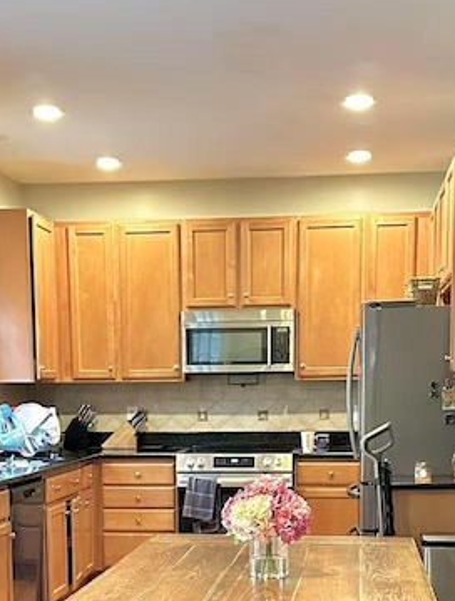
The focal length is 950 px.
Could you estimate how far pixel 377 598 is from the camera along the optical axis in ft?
7.89

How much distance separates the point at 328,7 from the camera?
3.67 meters

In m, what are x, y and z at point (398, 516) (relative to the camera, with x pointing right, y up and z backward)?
(0.79, -0.99, -4.34)

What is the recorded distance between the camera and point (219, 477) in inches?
241

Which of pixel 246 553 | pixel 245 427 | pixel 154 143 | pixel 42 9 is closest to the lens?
pixel 246 553

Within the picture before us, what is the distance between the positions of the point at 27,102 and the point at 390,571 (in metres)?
3.04

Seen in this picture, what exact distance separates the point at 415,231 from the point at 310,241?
68 centimetres

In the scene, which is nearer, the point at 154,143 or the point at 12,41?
the point at 12,41

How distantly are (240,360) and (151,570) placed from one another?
145 inches

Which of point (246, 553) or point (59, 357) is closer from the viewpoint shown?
point (246, 553)

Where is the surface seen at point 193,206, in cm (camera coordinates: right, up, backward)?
(-25, 63, -682)

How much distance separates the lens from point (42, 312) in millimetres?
6246

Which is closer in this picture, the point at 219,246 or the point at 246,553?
the point at 246,553

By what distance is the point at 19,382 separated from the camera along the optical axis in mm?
6136

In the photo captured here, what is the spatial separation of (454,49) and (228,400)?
3226 mm

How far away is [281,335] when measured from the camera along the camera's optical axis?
6.40m

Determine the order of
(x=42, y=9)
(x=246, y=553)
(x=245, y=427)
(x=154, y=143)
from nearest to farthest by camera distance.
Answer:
1. (x=246, y=553)
2. (x=42, y=9)
3. (x=154, y=143)
4. (x=245, y=427)

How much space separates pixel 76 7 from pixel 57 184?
132 inches

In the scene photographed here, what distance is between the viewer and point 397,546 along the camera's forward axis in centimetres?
322

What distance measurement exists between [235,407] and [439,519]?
2614 millimetres

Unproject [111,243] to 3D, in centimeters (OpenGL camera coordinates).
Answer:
(-80, 38, -659)

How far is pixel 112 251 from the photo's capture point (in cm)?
659

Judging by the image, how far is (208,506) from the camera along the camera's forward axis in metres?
6.01
